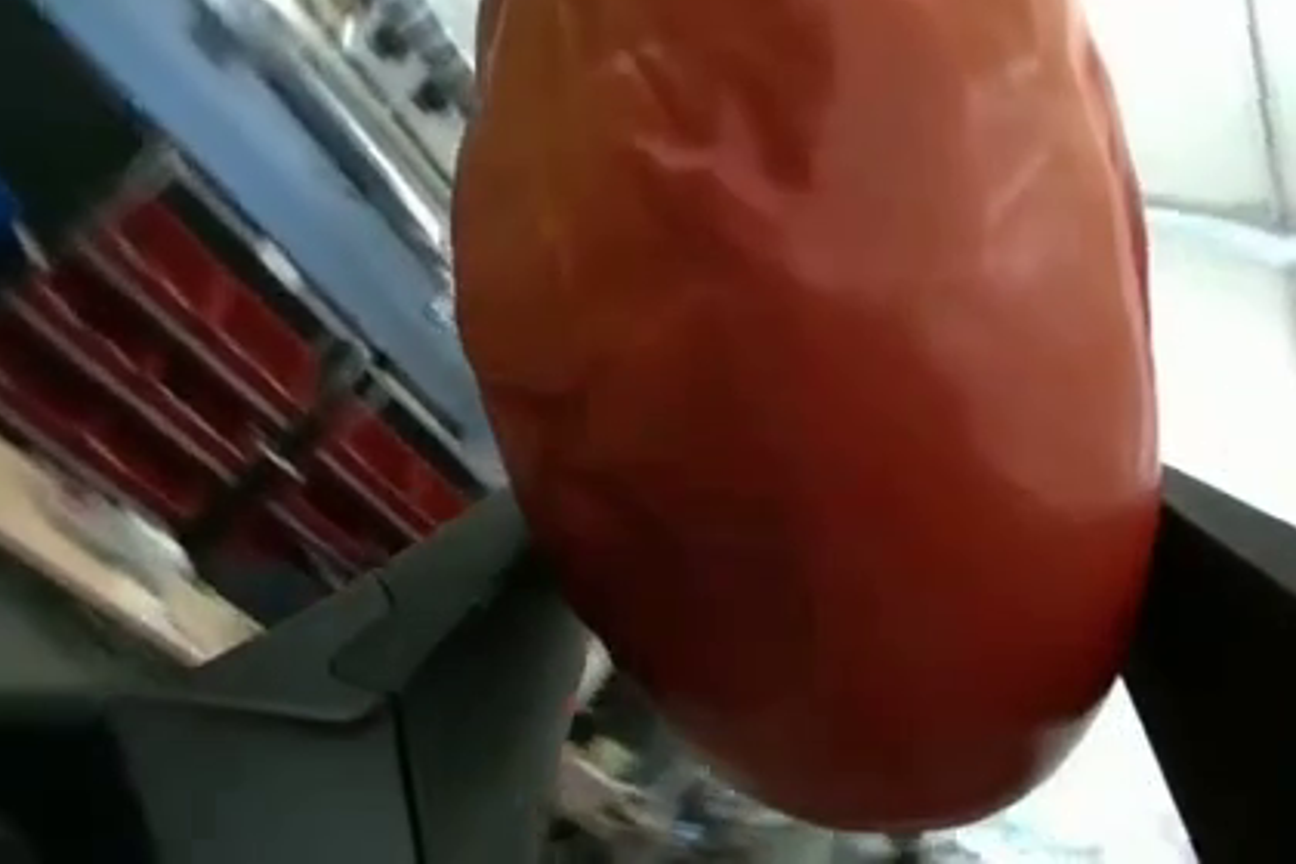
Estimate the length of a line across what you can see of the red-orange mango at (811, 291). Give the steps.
Real size ≈ 5.5 cm
Edge pixels: (458, 291), (1146, 291)
Apparent size = 1146 − 458 = 688 px
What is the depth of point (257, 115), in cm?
457.7
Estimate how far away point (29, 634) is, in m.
3.773
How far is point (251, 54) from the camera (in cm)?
453.4
